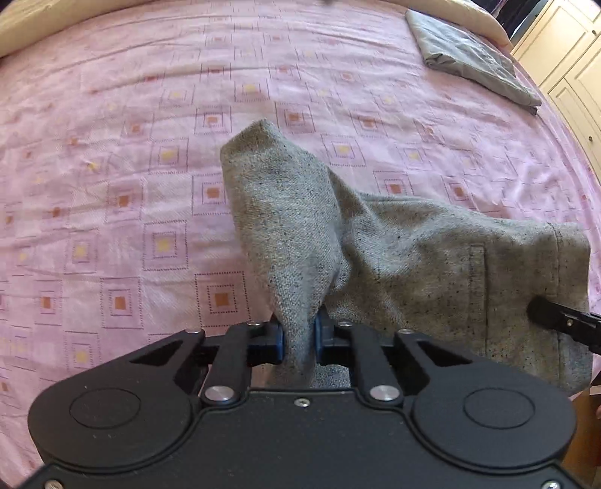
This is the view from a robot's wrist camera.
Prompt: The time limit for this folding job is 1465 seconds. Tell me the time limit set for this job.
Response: The time limit for this job is 1465 seconds.

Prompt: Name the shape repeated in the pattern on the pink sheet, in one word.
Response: Squares

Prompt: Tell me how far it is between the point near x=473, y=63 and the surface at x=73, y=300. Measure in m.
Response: about 0.679 m

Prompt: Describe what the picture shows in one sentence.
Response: A black robotic gripper holds a speckled grey cloth item above a pink bedsheet patterned with squares, with another folded grey cloth lying near the far corner.

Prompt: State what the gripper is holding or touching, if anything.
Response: A speckled grey cloth item

